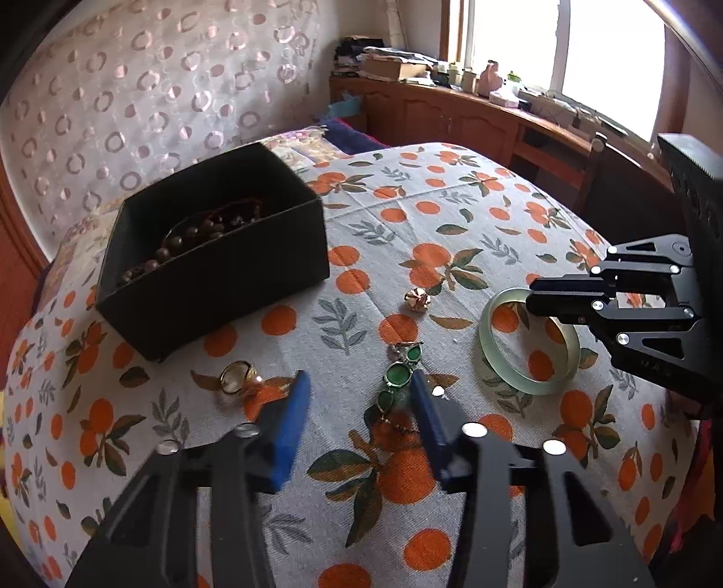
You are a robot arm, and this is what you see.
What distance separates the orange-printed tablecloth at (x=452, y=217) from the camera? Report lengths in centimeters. 21.7cm
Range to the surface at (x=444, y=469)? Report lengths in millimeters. 63mm
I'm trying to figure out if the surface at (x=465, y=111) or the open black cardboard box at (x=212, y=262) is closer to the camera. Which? the open black cardboard box at (x=212, y=262)
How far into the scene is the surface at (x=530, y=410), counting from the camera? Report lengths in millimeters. 117mm
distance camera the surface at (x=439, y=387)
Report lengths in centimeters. 12.6cm
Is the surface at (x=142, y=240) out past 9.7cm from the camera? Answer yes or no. yes
